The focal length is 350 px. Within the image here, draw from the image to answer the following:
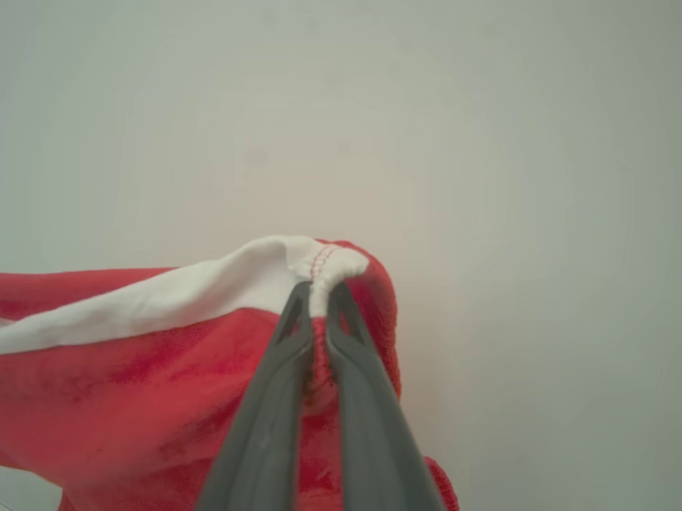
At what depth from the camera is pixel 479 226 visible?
0.251 meters

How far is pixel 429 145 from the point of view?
0.897ft

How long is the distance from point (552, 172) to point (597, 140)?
3.4 centimetres

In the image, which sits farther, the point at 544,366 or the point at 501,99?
the point at 501,99

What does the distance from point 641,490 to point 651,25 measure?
11.95 inches

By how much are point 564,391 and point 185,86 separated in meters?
0.394

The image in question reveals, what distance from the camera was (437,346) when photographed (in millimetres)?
251

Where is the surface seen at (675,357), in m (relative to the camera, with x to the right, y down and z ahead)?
(0.194, 0.059, 0.195)

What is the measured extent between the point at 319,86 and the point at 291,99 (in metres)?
0.026

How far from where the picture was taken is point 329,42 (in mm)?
290

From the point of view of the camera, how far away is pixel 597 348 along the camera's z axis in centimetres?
21.0

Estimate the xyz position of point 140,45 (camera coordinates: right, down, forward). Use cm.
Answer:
(-19.0, -20.0, 33.7)

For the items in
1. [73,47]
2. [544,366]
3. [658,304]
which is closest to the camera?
[658,304]

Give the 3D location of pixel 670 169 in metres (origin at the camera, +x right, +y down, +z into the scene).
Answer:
(0.211, -0.056, 0.225)

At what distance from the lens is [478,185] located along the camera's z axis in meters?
0.259

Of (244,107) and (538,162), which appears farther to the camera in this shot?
(244,107)

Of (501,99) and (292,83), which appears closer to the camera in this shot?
(501,99)

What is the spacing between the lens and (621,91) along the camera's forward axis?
0.236 m

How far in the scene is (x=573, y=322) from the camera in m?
0.213

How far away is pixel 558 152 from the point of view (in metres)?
0.247

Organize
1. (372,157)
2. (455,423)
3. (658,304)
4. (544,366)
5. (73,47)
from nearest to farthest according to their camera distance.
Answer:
1. (658,304)
2. (544,366)
3. (455,423)
4. (372,157)
5. (73,47)

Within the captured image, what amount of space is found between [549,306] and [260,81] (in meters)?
0.284

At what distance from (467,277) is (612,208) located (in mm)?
100
